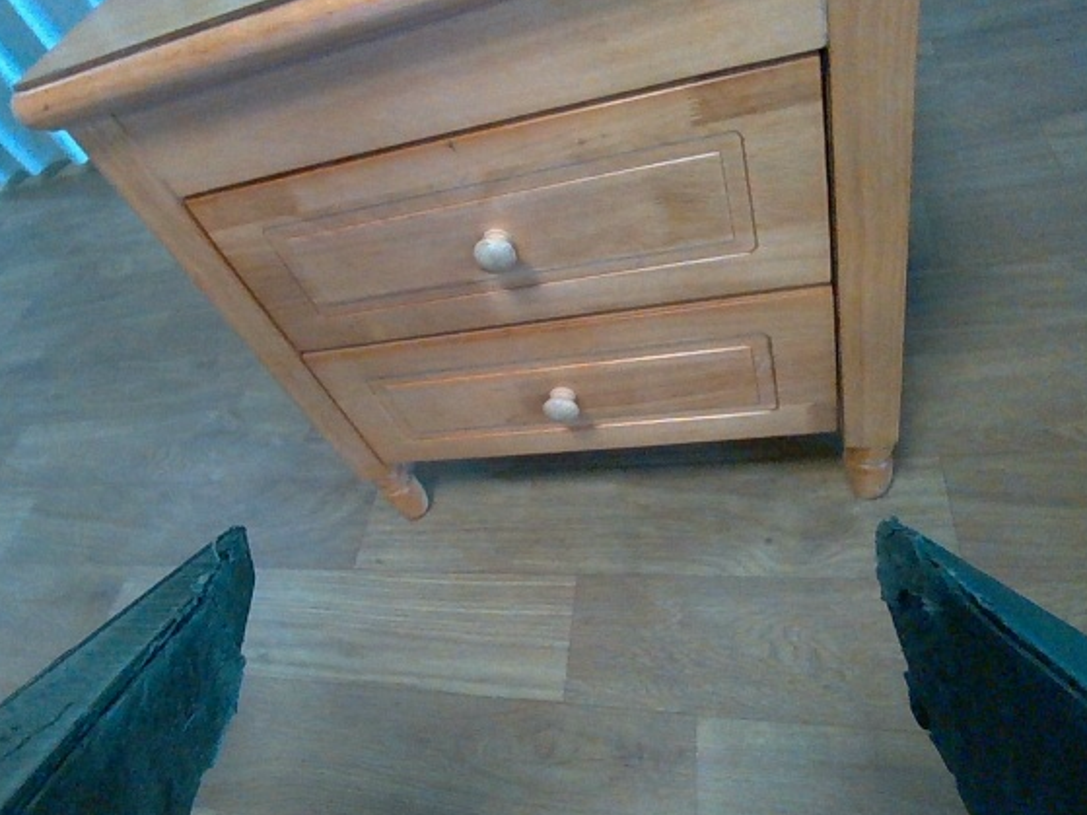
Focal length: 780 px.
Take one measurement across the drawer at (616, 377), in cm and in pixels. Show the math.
Actual span ≈ 35.9 cm
Endpoints: (339, 403), (833, 358)
Span in the image = √((833 - 339)² + (403 - 358)²) = 496 px
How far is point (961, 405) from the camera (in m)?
0.704
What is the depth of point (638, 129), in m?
0.386
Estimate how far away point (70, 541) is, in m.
0.895
